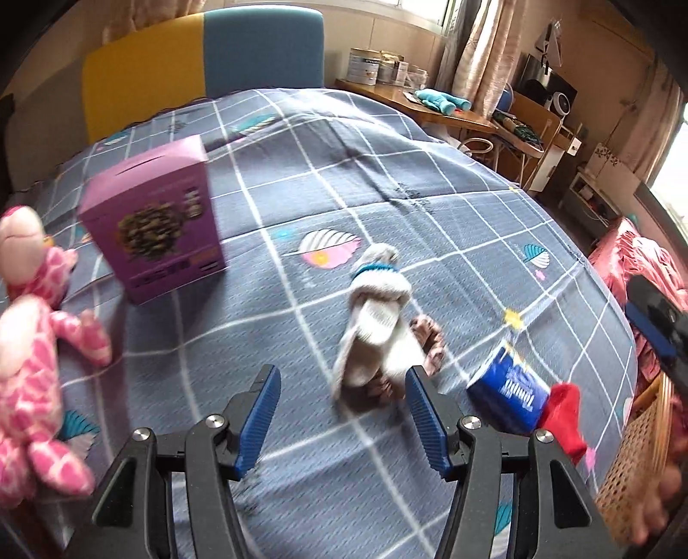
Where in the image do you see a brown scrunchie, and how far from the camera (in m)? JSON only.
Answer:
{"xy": [428, 340], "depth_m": 0.210}

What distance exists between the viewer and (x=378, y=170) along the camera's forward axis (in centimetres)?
36.4

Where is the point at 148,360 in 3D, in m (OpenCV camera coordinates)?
(-0.155, 0.049, 0.167)

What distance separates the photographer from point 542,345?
0.232 meters

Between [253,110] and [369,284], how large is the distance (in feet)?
1.464

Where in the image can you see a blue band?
(376,267)

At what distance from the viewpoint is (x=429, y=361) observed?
19.3cm

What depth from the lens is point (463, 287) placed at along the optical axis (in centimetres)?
26.6

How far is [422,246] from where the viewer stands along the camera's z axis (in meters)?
0.289

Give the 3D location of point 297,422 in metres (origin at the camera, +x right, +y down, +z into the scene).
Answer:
(-0.031, 0.086, 0.170)

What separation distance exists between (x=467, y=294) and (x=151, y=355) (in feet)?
1.013

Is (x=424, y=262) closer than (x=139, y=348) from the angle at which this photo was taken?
No

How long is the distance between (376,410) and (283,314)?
0.353 feet

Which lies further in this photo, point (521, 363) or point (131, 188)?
point (521, 363)

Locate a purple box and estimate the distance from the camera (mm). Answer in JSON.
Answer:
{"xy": [157, 219], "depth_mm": 149}

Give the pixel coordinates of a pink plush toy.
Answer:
(30, 353)

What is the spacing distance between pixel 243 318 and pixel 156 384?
0.303 feet

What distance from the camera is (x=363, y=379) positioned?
178 millimetres

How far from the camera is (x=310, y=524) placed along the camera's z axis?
12.4cm

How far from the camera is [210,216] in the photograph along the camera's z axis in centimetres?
17.8

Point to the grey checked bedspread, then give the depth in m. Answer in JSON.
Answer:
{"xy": [387, 172], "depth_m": 0.366}

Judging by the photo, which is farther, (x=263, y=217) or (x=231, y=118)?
(x=231, y=118)

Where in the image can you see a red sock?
(566, 413)
